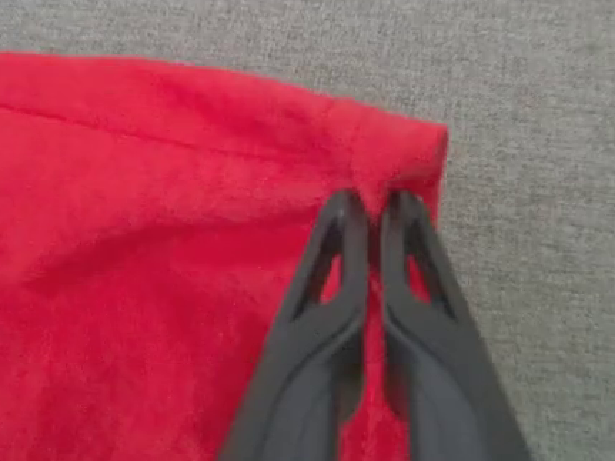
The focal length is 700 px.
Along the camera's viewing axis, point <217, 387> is 152mm out.
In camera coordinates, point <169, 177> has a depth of 162mm.
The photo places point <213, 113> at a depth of 163mm.
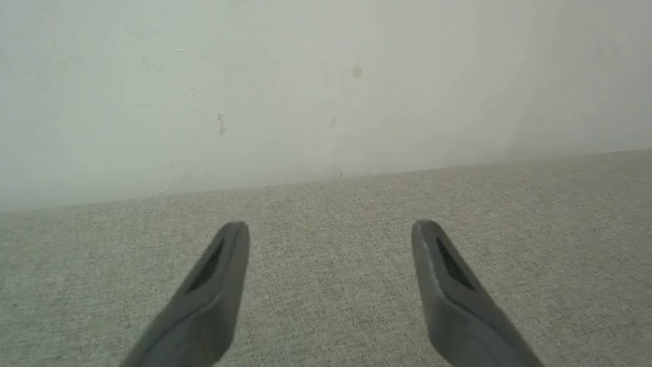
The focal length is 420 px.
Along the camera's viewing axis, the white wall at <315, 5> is 345mm out.
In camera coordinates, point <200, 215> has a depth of 256mm.
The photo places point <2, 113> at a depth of 315mm.
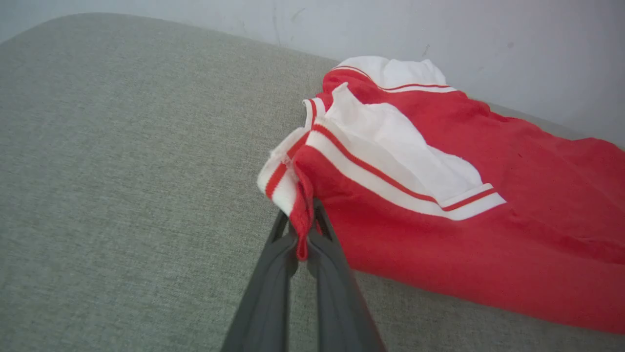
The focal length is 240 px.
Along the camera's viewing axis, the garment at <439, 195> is 168mm out.
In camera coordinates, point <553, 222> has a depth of 180mm.
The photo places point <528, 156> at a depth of 234mm.
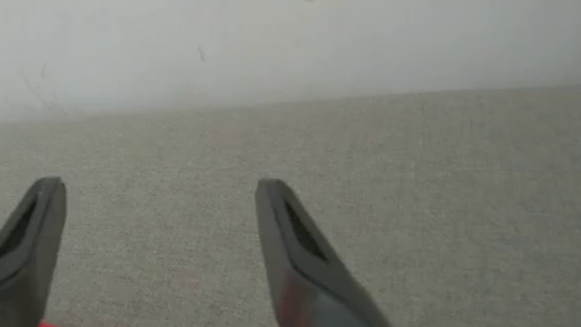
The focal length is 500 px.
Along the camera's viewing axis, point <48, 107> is 647mm out.
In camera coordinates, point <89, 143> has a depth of 413mm.
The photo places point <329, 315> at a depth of 79mm.
